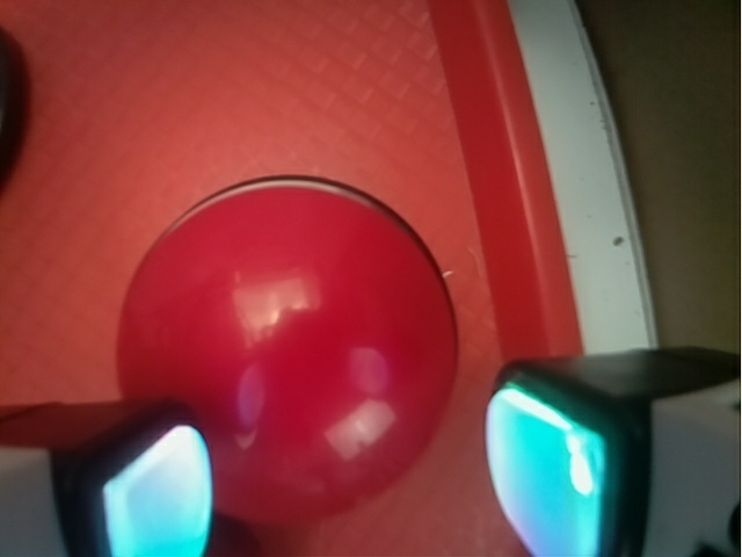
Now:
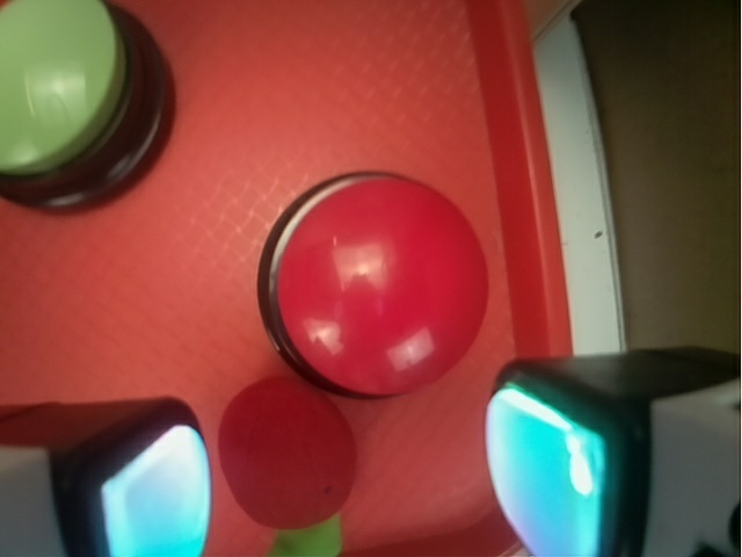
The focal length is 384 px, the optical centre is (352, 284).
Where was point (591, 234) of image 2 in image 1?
[609, 241]
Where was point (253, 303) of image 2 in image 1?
hidden
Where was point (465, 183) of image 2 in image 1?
[426, 185]
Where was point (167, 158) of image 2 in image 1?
[22, 184]
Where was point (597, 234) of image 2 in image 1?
[617, 241]
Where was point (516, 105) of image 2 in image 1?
[488, 67]
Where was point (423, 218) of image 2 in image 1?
[340, 246]
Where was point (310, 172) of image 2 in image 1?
[206, 185]
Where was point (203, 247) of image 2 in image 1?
[69, 299]
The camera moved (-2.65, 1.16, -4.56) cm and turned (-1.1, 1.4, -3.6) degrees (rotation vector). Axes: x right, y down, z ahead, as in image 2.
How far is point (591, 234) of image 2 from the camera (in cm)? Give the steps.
In image 1: (609, 241)
Lens distortion: too large to triangulate
Depth by eye ≈ 17.5 cm
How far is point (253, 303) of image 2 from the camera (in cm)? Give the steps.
In image 1: hidden, so can't triangulate
Depth by eye ≈ 15.4 cm
